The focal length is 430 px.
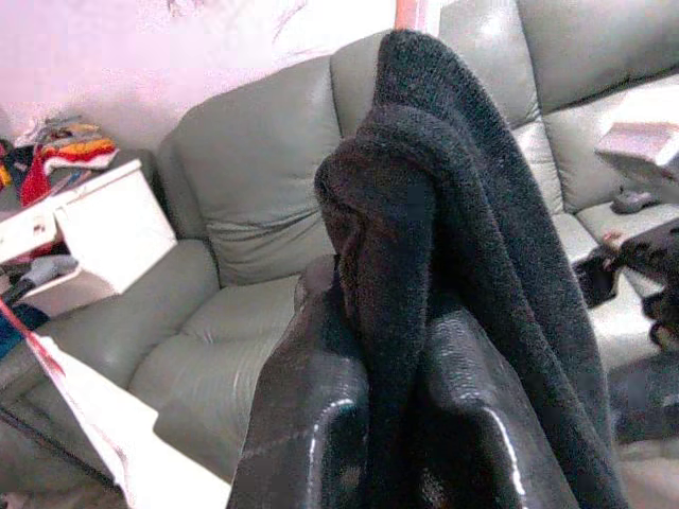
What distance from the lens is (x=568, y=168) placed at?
1051mm

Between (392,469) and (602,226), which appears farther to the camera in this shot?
(602,226)

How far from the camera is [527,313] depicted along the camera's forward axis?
7.7 centimetres

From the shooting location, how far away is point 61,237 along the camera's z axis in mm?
1020

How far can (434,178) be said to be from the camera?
65 mm

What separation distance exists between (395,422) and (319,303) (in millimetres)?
22

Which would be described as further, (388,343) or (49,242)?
(49,242)

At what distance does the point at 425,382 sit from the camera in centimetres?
6.1

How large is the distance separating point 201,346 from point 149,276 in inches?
12.31

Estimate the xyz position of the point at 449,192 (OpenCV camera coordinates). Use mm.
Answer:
(17, -10, 67)

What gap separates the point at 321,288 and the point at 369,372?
1.9cm

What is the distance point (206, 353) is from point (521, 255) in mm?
1005

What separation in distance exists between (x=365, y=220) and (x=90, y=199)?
4.031 ft

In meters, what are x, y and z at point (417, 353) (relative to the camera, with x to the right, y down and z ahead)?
(0.011, 0.015, 0.065)

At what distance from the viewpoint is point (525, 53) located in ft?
3.386

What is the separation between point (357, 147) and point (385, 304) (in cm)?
2.5

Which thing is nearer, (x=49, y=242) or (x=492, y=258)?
(x=492, y=258)

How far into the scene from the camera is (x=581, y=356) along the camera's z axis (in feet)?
0.296

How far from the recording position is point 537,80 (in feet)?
3.437

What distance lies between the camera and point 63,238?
102.3 cm

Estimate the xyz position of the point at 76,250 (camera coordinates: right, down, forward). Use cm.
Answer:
(-64.2, -0.9, 103.3)
